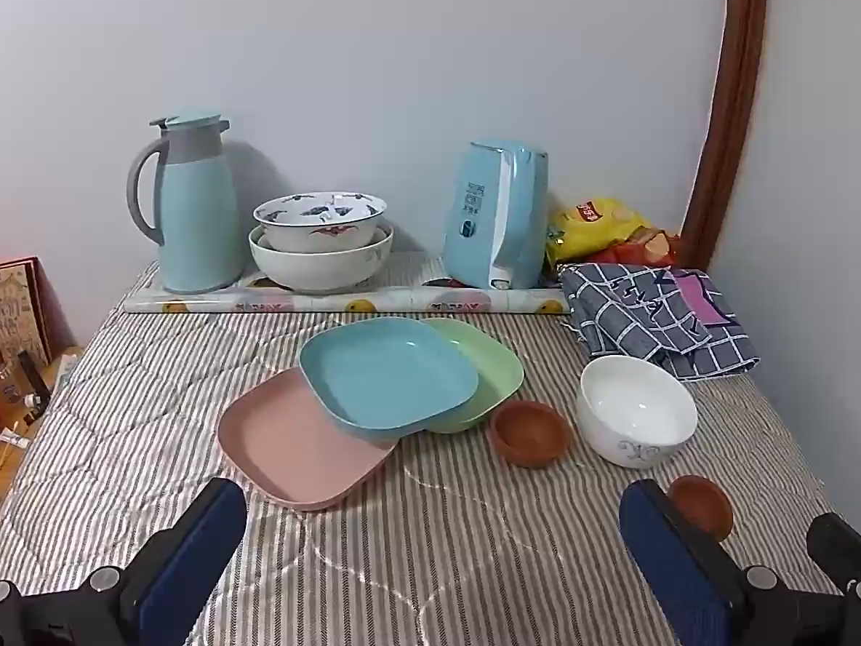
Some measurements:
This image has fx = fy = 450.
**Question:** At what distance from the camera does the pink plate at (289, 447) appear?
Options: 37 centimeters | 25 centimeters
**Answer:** 37 centimeters

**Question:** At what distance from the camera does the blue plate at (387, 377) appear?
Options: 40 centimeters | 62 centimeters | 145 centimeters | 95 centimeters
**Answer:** 40 centimeters

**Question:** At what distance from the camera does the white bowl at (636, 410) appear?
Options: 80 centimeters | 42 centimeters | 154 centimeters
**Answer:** 42 centimeters

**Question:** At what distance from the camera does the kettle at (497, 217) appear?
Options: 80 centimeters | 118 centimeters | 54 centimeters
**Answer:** 54 centimeters

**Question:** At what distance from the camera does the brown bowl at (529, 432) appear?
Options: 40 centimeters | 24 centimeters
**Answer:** 40 centimeters

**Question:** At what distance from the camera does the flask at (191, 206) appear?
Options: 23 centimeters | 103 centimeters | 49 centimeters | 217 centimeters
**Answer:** 49 centimeters

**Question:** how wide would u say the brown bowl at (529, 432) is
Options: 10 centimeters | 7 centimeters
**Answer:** 7 centimeters

